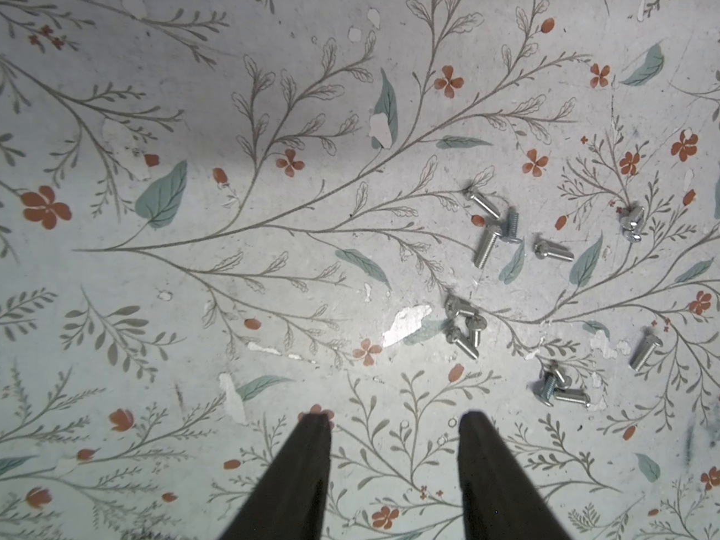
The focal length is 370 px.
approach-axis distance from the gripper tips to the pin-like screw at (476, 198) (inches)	4.6
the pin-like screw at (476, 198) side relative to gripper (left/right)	right
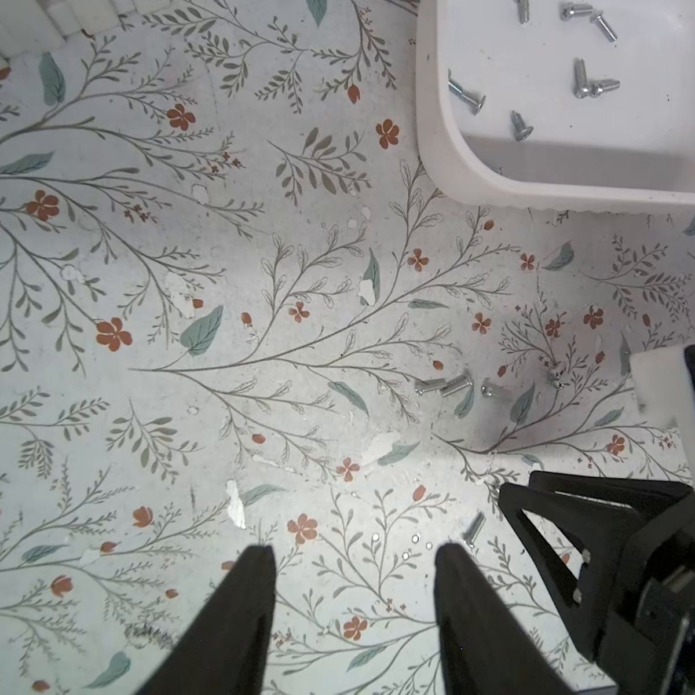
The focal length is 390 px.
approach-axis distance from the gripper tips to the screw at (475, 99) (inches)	9.2
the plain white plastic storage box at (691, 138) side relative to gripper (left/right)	right
